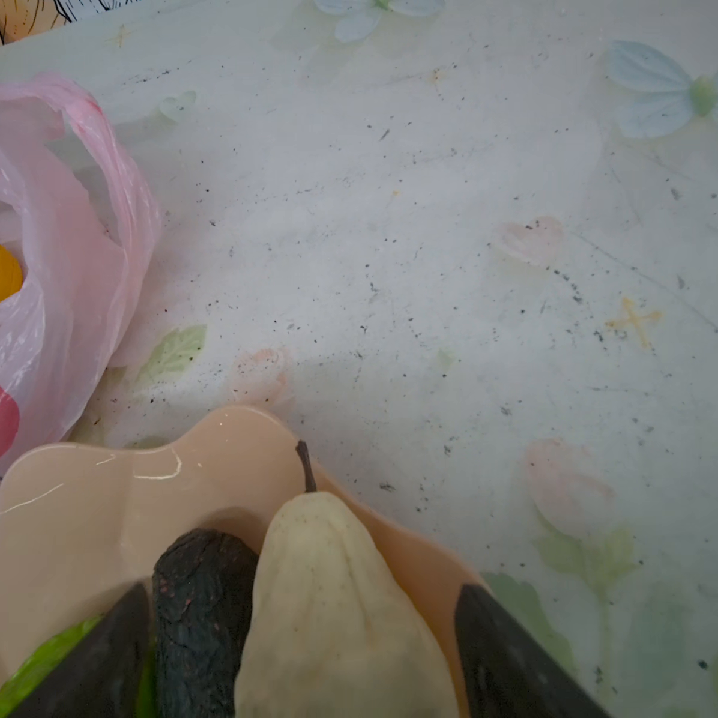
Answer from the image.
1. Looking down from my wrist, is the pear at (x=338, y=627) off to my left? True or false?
false
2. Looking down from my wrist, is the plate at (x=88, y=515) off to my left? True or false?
true
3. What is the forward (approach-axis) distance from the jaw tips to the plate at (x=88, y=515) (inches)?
3.0 in
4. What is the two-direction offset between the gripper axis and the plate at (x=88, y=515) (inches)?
3.7 in to the left; 1.8 in down
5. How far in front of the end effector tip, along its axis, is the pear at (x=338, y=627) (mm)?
9 mm
